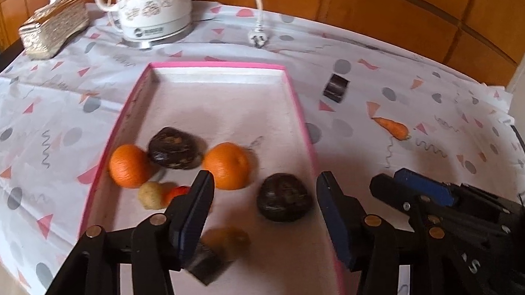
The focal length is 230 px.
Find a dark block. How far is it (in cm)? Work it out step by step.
Location: (336, 88)
Edges: (330, 100), (342, 77)
Span in the image = sqrt((342 - 330)**2 + (100 - 77)**2) = 26 px
Real span ~ 3.6 cm
Distance from the camera = focal length * real span / span in the image = 230 * 3.6 / 26 = 31.8 cm
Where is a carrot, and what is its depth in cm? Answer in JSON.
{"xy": [393, 129], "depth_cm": 28.4}
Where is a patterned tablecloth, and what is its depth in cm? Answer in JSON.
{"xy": [434, 123], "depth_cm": 32.8}
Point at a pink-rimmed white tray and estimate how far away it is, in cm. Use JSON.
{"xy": [271, 119], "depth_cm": 26.5}
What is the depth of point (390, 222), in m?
0.186
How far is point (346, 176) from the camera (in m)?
0.222
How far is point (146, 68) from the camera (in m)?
0.265
